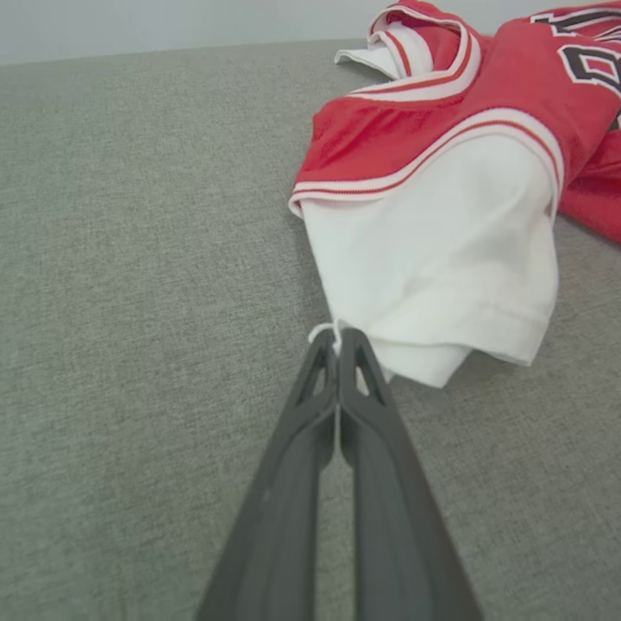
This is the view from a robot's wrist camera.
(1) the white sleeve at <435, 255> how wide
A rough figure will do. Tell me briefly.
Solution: I'd say 0.08 m.
